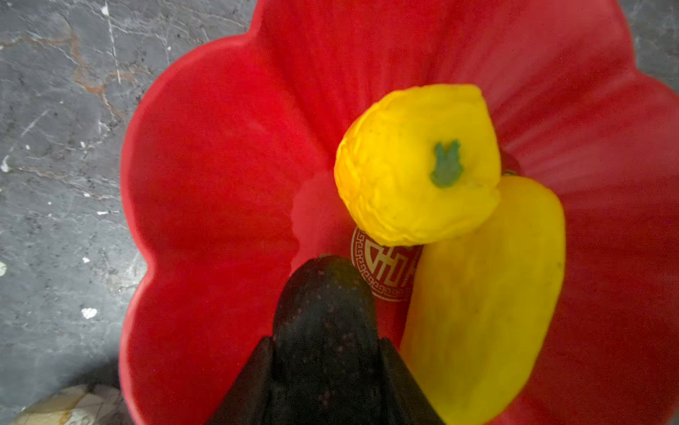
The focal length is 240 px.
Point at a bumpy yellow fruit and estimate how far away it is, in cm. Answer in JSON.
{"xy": [418, 161], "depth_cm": 8.4}
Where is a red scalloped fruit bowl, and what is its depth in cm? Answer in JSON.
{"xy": [234, 208], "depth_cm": 11.3}
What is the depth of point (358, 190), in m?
0.094
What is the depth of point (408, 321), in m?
0.130
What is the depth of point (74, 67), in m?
0.127
